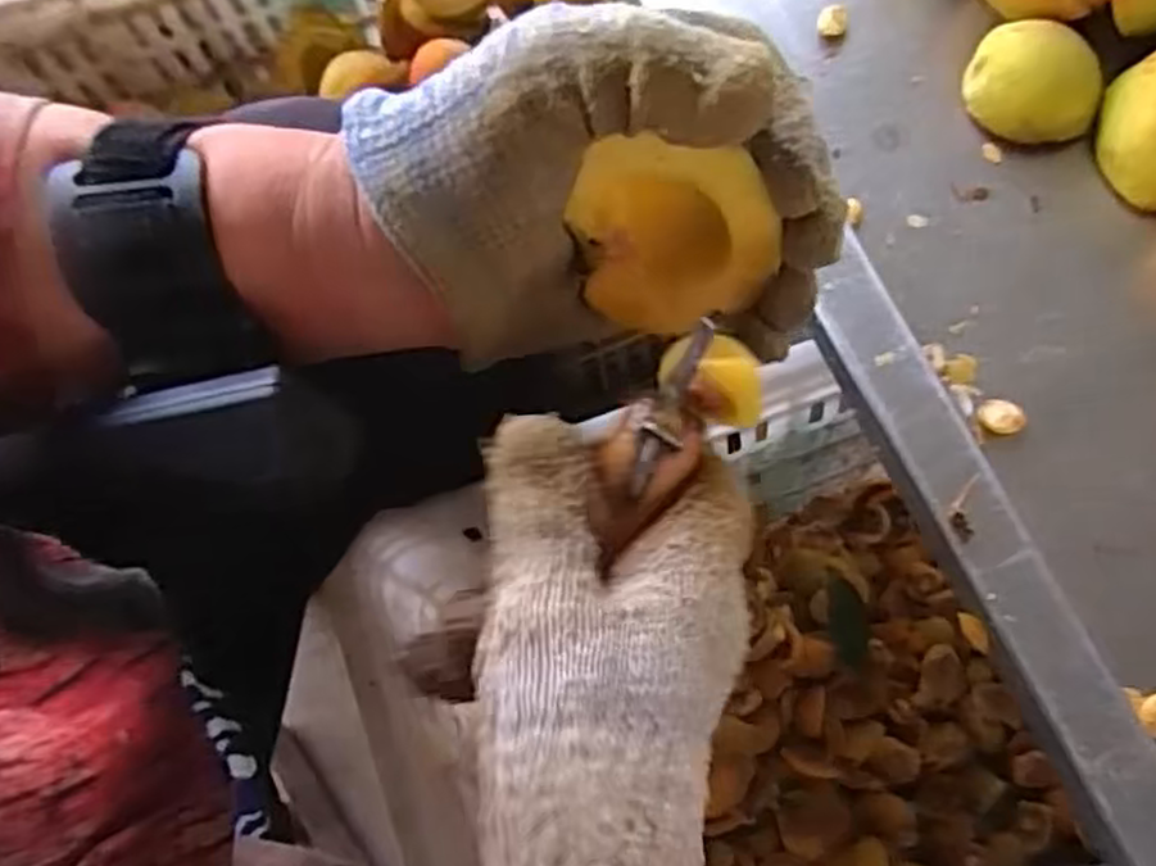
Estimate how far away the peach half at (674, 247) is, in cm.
25.1
